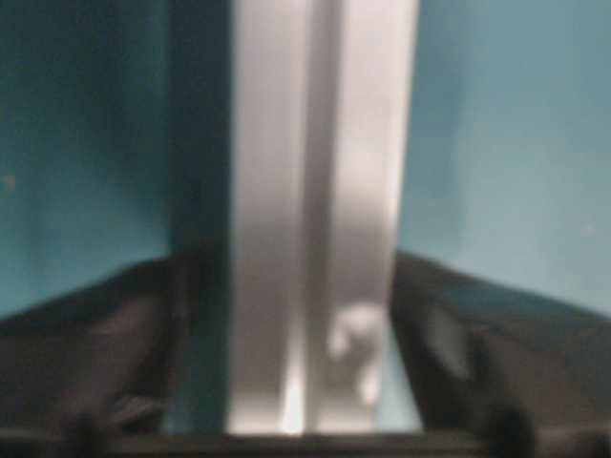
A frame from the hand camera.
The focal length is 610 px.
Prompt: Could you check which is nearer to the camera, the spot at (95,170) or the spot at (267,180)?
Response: The spot at (267,180)

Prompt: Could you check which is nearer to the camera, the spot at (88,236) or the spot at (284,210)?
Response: The spot at (284,210)

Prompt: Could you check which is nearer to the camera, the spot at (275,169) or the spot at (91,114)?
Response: The spot at (275,169)

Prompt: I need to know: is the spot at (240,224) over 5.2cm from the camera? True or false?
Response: True

